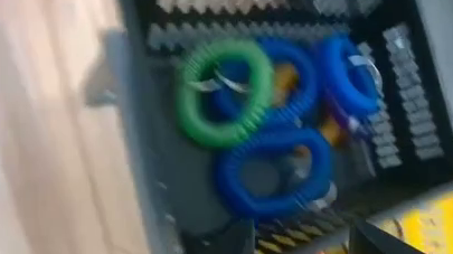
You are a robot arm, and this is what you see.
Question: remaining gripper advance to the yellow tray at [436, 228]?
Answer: 11.0 cm

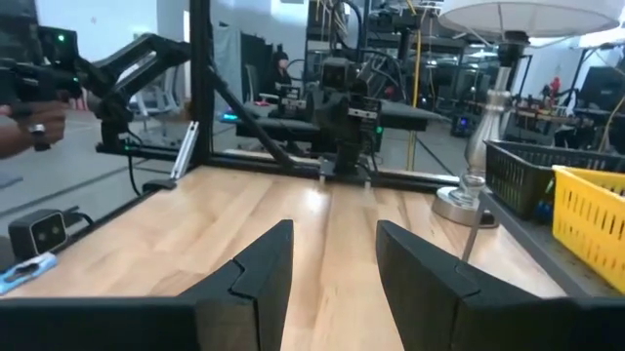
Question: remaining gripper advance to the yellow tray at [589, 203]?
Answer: 9.9 cm

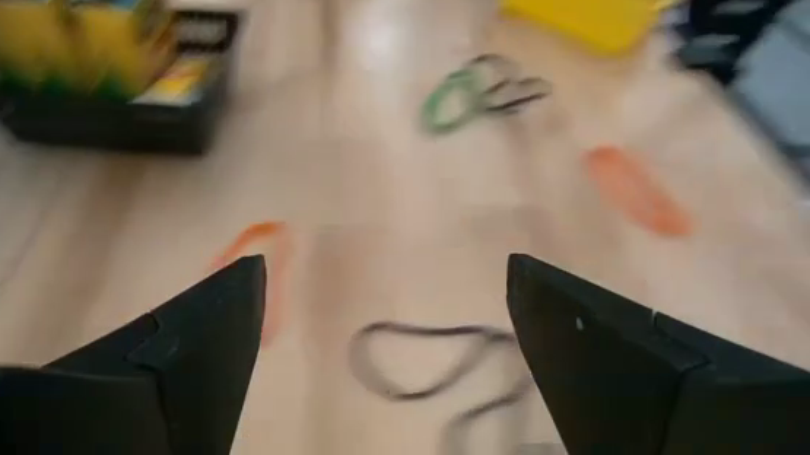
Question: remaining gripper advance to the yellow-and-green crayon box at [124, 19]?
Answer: 16.4 cm

